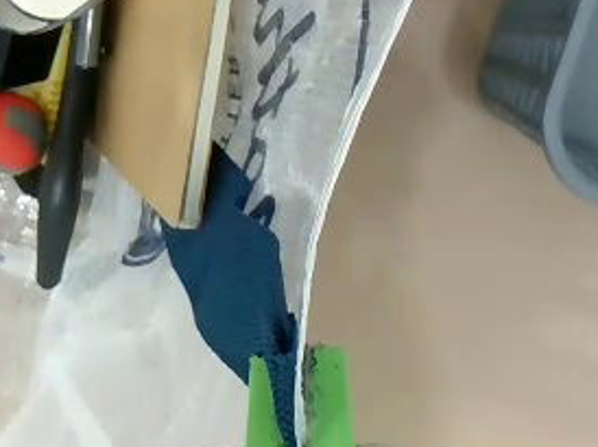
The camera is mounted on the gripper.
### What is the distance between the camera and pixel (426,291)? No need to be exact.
379mm

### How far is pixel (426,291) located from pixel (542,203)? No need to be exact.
71mm

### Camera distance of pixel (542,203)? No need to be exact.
373mm

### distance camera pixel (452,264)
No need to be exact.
377mm

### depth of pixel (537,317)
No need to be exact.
388mm

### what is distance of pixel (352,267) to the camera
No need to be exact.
373mm

